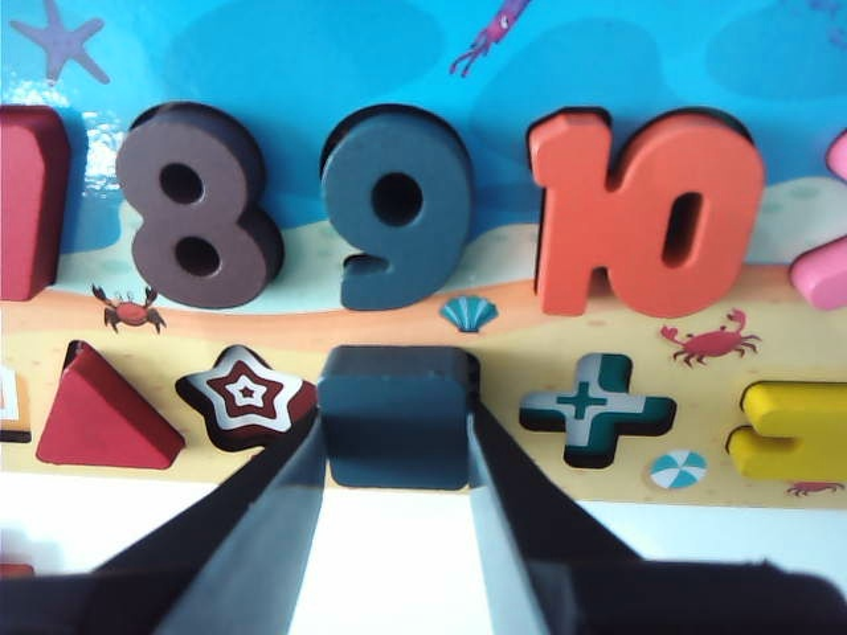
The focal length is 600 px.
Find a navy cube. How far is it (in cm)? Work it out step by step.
Pixel: (397, 413)
Edges: (321, 415), (468, 419)
Apparent span = √((468 - 321)² + (419 - 415)²) = 147 px
True span ≈ 3.0 cm
Distance from the camera = focal length × true span / apparent span = 600 × 3.0 / 147 = 12.2 cm
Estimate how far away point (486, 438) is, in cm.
10.4
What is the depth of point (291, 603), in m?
0.10
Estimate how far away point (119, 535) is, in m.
0.18
